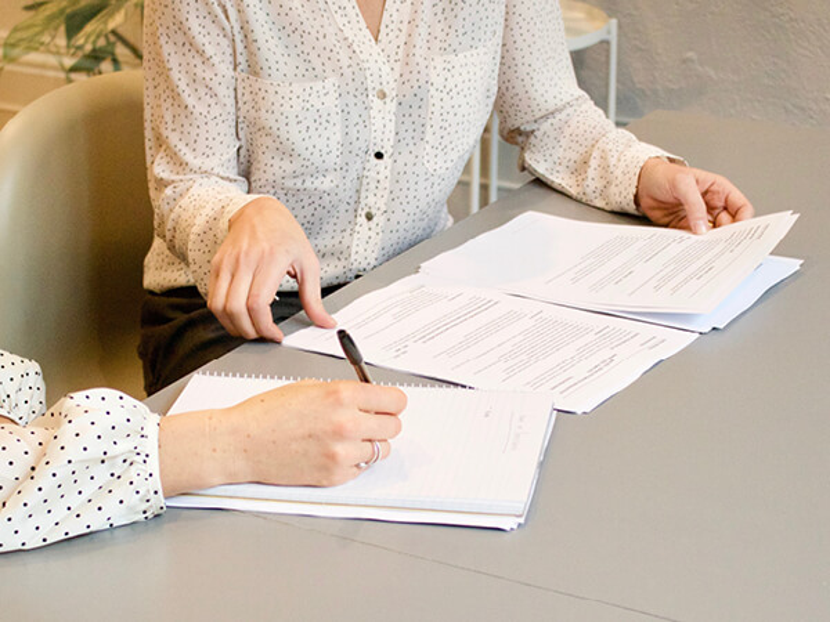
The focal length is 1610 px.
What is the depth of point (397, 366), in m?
1.093
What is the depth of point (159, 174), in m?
1.315
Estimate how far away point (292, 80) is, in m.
1.336
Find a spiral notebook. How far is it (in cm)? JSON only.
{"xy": [419, 467], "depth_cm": 96.6}
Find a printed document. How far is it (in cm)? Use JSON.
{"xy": [497, 340], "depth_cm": 112.7}
